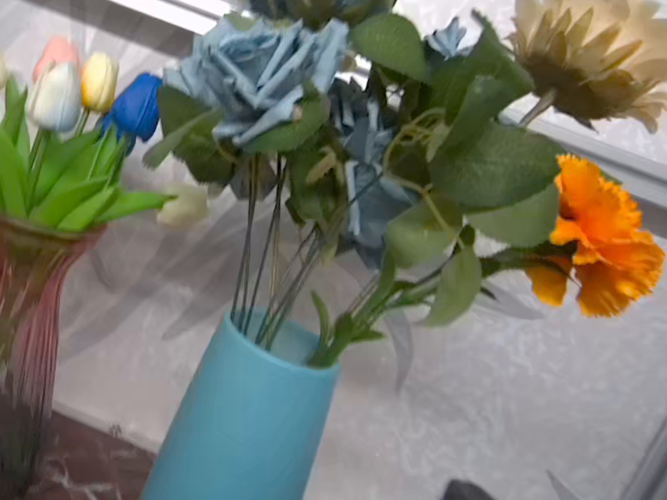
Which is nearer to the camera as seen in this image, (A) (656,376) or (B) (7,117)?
(B) (7,117)

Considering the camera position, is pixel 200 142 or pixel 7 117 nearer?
pixel 200 142

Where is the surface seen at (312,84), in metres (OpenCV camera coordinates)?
(-0.012, -0.075, 0.261)

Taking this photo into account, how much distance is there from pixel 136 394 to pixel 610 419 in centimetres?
46.1

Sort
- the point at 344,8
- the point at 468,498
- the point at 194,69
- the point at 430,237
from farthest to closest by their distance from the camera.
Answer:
the point at 344,8 → the point at 430,237 → the point at 194,69 → the point at 468,498

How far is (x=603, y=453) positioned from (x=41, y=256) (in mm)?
562

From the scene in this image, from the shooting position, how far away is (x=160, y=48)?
46.9cm

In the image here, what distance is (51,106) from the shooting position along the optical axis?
0.937ft

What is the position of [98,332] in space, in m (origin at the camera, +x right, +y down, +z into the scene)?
(-0.246, 0.084, 0.520)

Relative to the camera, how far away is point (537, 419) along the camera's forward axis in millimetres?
611

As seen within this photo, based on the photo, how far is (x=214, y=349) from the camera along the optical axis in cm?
30.1

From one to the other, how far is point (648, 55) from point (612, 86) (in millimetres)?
20

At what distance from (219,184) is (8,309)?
6.93 inches

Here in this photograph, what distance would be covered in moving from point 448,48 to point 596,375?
1.370ft

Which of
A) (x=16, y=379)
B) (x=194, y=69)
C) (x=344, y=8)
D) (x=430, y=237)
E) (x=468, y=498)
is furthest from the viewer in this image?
(x=16, y=379)

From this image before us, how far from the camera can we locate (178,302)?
0.529m

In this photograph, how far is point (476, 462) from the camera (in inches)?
24.12

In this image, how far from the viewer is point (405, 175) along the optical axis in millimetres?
291

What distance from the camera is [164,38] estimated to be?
46.7 cm

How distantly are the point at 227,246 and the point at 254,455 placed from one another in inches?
10.31

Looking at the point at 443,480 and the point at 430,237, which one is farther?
the point at 443,480

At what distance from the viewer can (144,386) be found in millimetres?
541

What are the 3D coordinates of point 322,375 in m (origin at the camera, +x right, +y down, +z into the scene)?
(-0.010, 0.063, 0.300)
